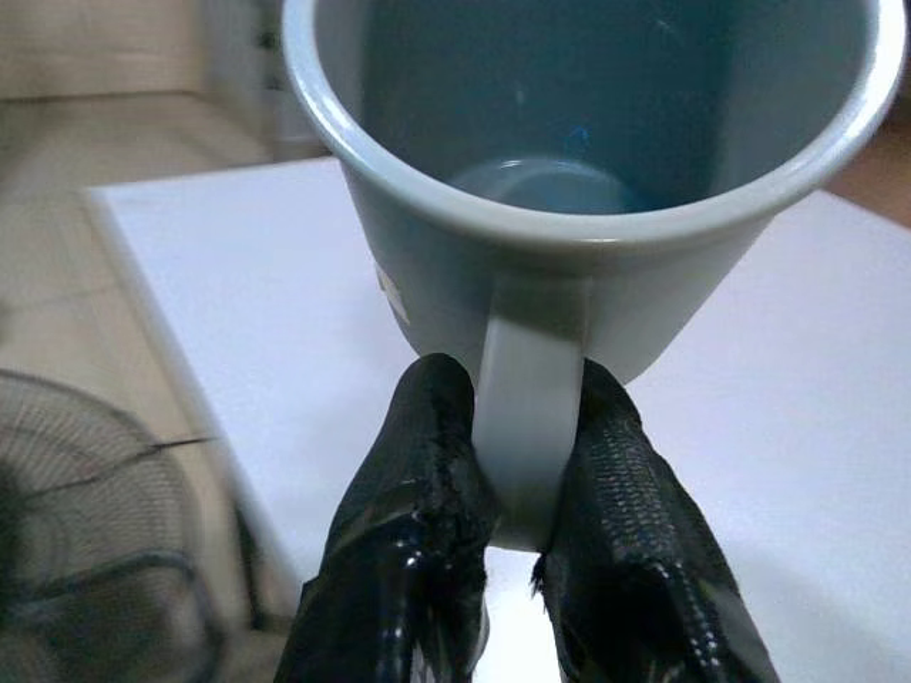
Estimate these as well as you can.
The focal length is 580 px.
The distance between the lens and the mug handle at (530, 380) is 69 millimetres.
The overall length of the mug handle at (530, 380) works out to 34 millimetres.
